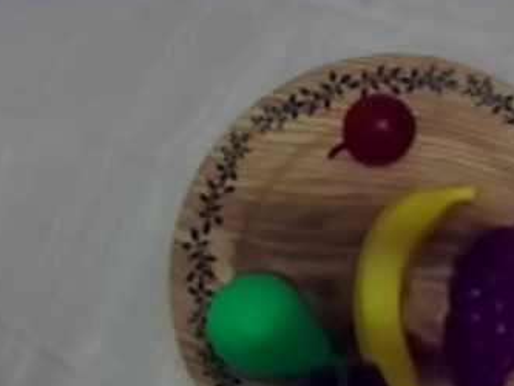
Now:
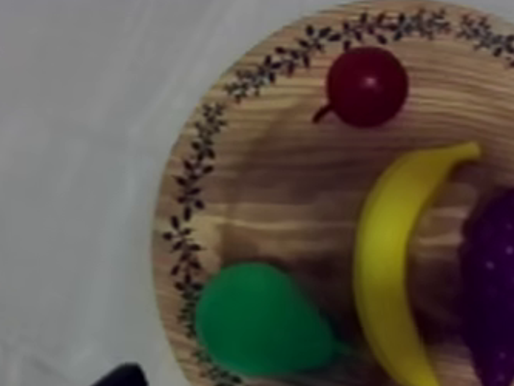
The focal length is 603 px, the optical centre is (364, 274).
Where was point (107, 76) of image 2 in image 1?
[144, 97]
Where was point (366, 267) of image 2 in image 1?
[365, 287]
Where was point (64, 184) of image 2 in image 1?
[93, 190]
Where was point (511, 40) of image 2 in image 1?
[510, 100]
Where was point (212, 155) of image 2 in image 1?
[234, 177]
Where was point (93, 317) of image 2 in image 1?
[107, 314]
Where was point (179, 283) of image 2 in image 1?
[193, 288]
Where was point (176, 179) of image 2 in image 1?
[200, 196]
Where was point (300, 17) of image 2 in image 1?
[325, 63]
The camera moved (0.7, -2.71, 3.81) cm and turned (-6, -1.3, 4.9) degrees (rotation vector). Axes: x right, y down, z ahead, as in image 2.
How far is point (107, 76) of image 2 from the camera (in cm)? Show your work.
In image 1: (144, 97)
Lens distortion: too large to triangulate
Depth by eye: about 38.1 cm
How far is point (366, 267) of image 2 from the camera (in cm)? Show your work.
In image 1: (365, 287)
Lens distortion: small
Corrected for the turn = (365, 287) rotated by (6, 1.3, -4.9) degrees = (377, 223)
Disparity in y = 223 - 267 = -44 px
Pixels from centre = 223 - 274 = -51 px
Depth = (focal length * move down - pixels from centre * move ahead) / disparity = (603 * (-2.71) - (-51) * 3.81) / (-44) = (-1634.13 - (-194.31)) / (-44) = -1439.82 / (-44) = 32.7 cm
